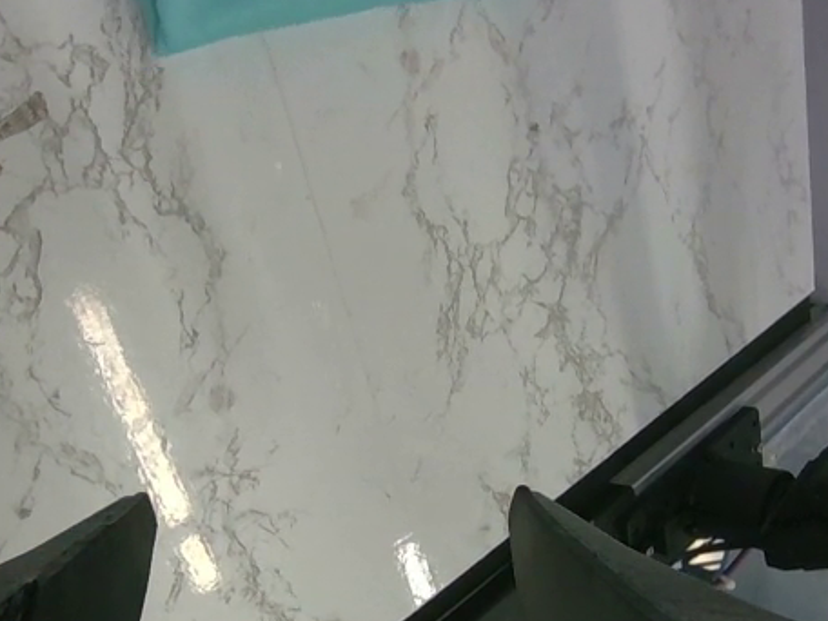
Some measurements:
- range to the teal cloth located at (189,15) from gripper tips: 22 cm
